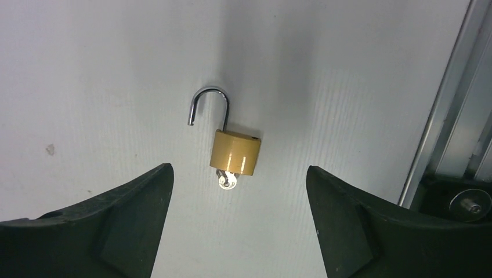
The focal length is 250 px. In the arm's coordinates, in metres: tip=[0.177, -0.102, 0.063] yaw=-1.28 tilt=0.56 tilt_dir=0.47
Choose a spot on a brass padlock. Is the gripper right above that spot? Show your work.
Brass padlock: pixel (236, 146)
Spot straight below the gripper: (246, 141)
Gap right in the image ≈ -0.009 m
Gap up in the image ≈ -0.005 m
Image right, in the arm's axes = (cos(yaw), sin(yaw)) = (cos(-1.28), sin(-1.28)) = (0.287, -0.958)
Image up, in the arm's axes = (-sin(yaw), cos(yaw)) = (0.958, 0.287)
Move = gap right × image right + gap up × image up = -0.009 × (0.287, -0.958) + (-0.005) × (0.958, 0.287) = (-0.007, 0.007) m
Goal = tip + move = (0.177, -0.102) + (-0.007, 0.007) = (0.170, -0.095) m
Distance to move = √((-0.007)² + 0.007²) = 0.010 m
Lined up (within 0.02 m)? 0.010 < 0.02, so yes
